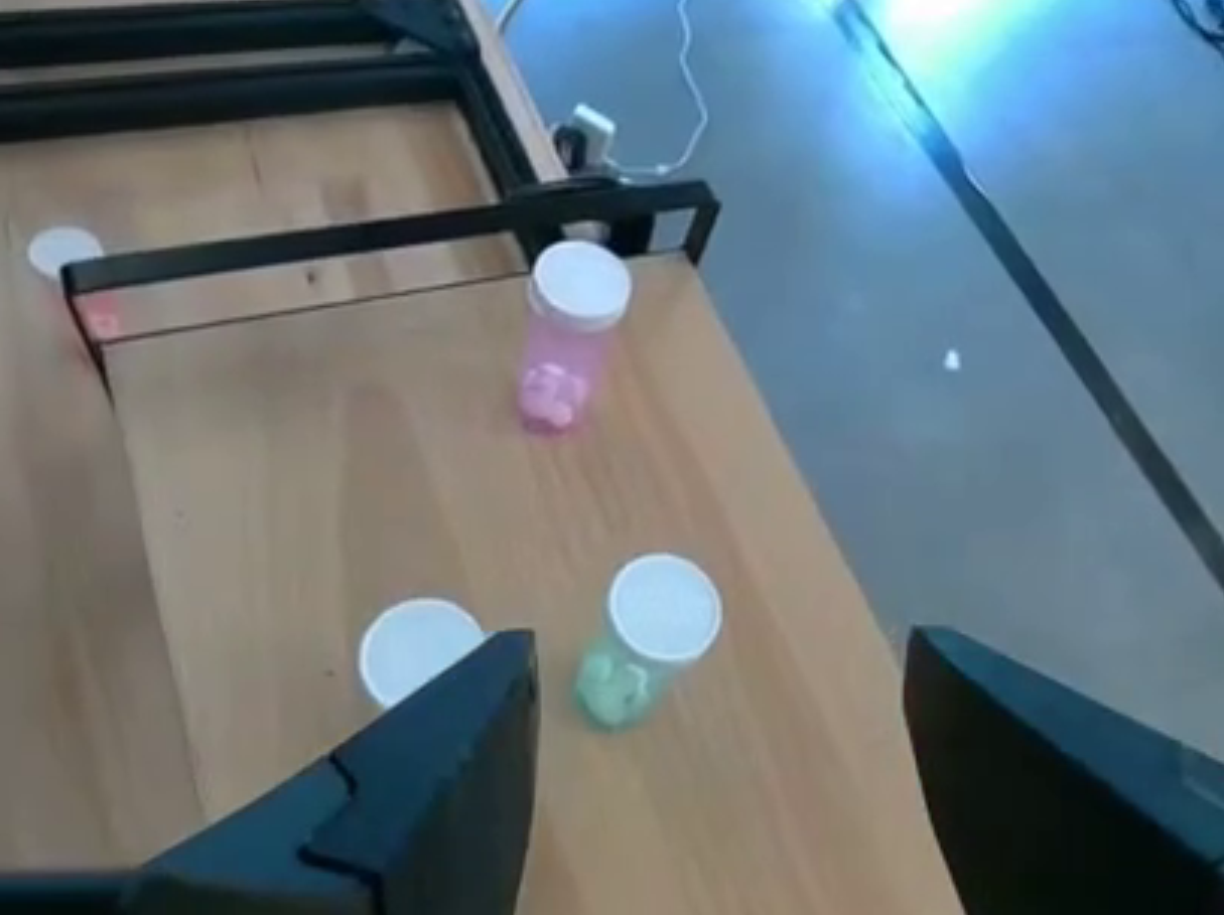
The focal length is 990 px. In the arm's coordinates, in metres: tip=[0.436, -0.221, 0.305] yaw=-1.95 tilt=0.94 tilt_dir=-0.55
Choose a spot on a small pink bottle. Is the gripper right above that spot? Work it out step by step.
Small pink bottle: at (581, 276)
Going straight down, the gripper lands at: (539, 913)
Error right in the picture ≈ -0.006 m (as if seen from straight overhead; perspective puts the point's pixel right of the landing spot)
Error up in the picture ≈ 0.148 m
Picture right, in the arm's axes = (cos(yaw), sin(yaw)) = (cos(-1.95), sin(-1.95)) = (-0.370, -0.929)
Picture up, in the arm's axes = (-sin(yaw), cos(yaw)) = (0.929, -0.370)
Move = error right × picture right + error up × picture up = -0.006 × (-0.370, -0.929) + 0.148 × (0.929, -0.370) = (0.140, -0.049) m
New position = tip + move = (0.436, -0.221) + (0.140, -0.049) = (0.576, -0.270) m
Distance to move = √(0.140² + (-0.049)²) = 0.148 m
Lined up (within 0.02 m)? 0.148 ≥ 0.02, so no
